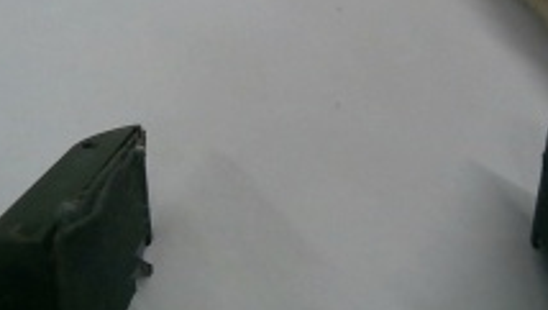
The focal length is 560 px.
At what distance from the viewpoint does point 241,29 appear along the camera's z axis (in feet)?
0.42

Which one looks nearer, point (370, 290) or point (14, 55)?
point (370, 290)

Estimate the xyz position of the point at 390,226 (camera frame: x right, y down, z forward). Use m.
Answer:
(0.022, 0.014, 0.106)

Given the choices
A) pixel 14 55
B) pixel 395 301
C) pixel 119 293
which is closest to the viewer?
pixel 119 293

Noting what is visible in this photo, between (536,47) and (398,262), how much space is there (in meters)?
0.06

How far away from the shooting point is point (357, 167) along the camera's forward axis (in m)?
0.11

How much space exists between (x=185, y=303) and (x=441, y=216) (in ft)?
0.17

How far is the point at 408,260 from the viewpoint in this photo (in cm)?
10.3

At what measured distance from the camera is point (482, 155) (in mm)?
113

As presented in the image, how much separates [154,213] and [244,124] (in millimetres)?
26

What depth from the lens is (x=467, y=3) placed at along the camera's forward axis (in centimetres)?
13.0

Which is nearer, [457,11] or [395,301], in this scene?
[395,301]

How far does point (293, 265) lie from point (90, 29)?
0.07 meters

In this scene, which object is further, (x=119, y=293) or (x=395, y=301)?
(x=395, y=301)

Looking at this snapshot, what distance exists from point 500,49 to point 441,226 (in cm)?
4.6

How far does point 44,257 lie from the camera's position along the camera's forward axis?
0.201 ft

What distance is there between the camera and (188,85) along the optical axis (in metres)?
0.12

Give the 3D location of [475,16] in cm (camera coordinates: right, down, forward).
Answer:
(4.8, -3.3, 12.9)

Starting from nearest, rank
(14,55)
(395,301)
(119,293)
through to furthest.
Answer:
(119,293), (395,301), (14,55)

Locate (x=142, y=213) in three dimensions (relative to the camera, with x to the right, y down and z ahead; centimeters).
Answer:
(-2.1, 0.9, 9.2)

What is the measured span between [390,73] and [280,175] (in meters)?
0.04

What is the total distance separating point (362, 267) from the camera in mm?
103

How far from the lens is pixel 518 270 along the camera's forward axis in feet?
0.33
